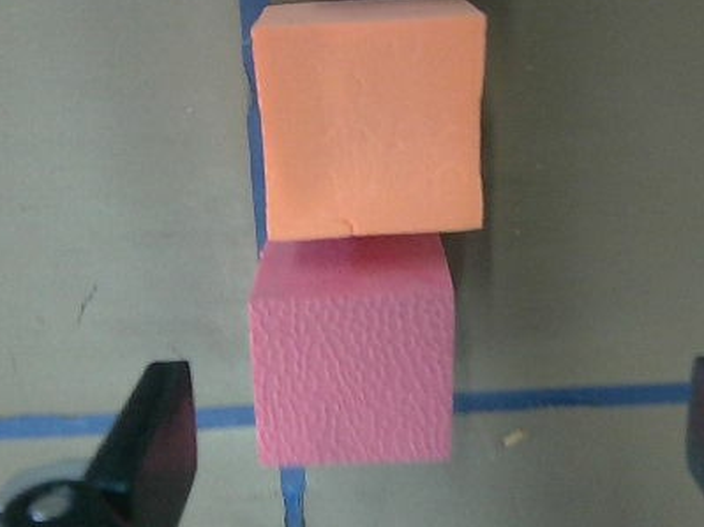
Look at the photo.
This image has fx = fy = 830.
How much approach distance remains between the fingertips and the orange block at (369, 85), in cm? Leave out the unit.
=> 7.2
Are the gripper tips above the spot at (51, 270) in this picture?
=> No
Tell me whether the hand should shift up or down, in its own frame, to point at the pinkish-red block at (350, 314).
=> down
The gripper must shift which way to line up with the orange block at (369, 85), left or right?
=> left
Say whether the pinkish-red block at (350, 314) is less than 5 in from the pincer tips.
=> Yes
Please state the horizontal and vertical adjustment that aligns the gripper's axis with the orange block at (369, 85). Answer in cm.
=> 1.6 to the left, 4.8 up
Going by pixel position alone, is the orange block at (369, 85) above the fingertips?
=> Yes
